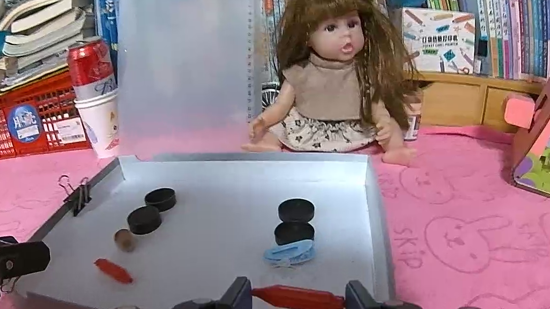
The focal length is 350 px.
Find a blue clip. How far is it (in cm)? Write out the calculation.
Pixel: (292, 254)
Edges: (265, 260), (314, 249)
Span in the image = √((314 - 265)² + (260 - 249)²) = 50 px
True span ≈ 3.9 cm
Distance = focal length × true span / span in the image = 350 × 3.9 / 50 = 27.3 cm
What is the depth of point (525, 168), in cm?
34.4
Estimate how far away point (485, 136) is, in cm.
47.8
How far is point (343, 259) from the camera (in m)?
0.272
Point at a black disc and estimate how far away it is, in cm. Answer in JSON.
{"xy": [144, 220], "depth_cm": 30.4}
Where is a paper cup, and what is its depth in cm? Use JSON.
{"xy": [97, 113], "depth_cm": 44.1}
